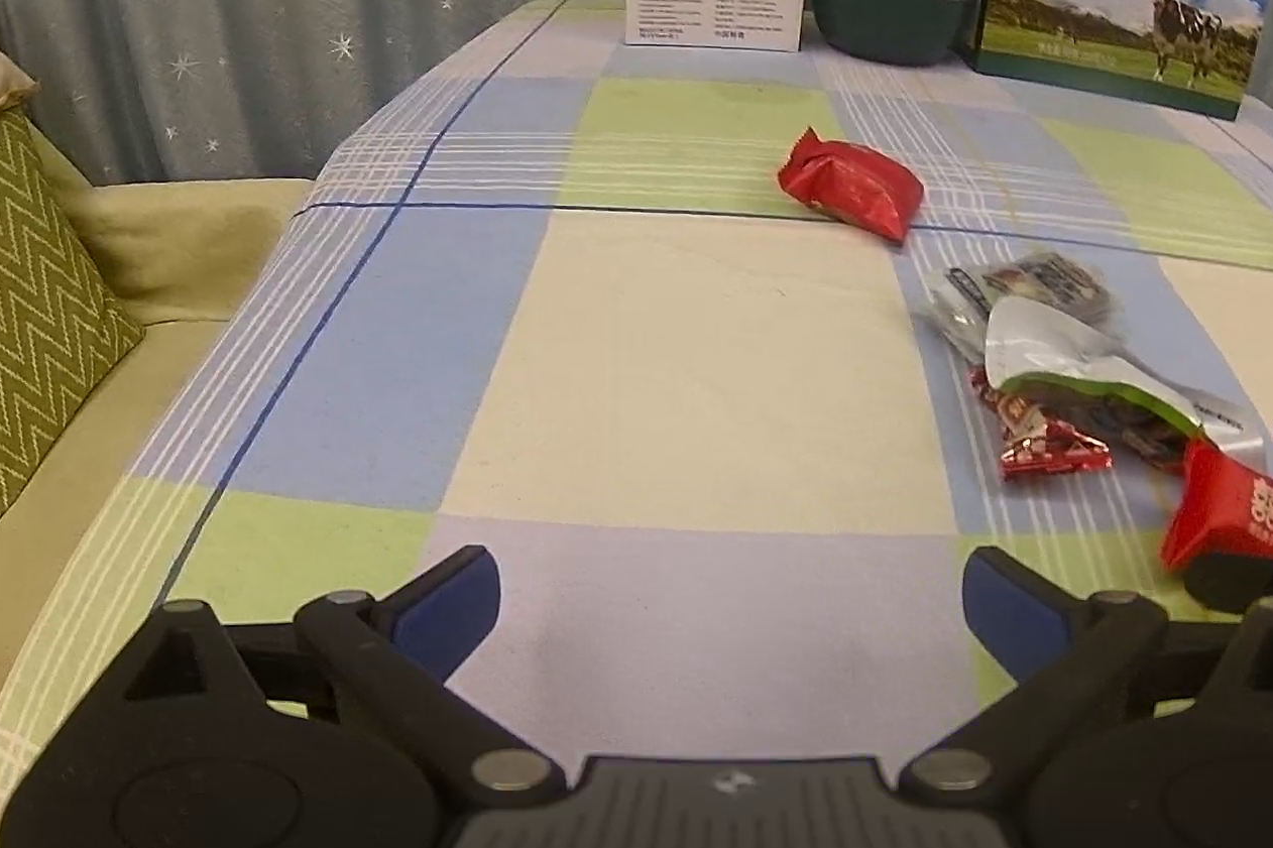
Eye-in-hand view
Could you tell me how long the small red foil sweet at pixel (845, 182) is in the real world (centimetres)? Number only.
6.2

How far into the scene is the small red foil sweet at pixel (845, 182), counting from the camera (centimetres)? Number only.
32.0

